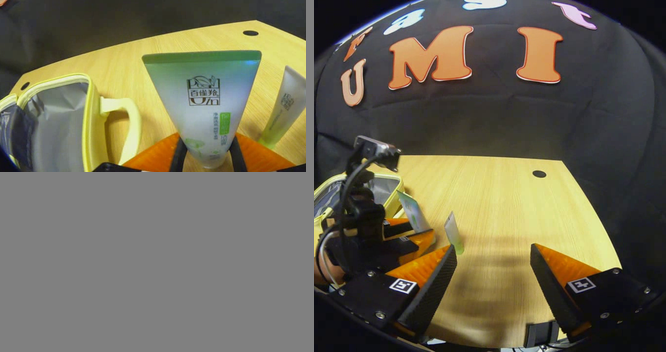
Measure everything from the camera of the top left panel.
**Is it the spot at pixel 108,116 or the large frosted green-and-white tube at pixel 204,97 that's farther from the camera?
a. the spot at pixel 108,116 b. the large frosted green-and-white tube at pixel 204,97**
a

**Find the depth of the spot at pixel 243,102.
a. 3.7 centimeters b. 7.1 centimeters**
b

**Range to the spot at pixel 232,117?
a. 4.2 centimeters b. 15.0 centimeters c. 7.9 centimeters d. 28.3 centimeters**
c

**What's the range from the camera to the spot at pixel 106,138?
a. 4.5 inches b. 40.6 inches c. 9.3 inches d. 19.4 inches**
c

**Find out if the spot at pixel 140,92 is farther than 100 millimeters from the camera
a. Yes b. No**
a

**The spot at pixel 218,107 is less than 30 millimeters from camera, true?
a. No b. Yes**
a

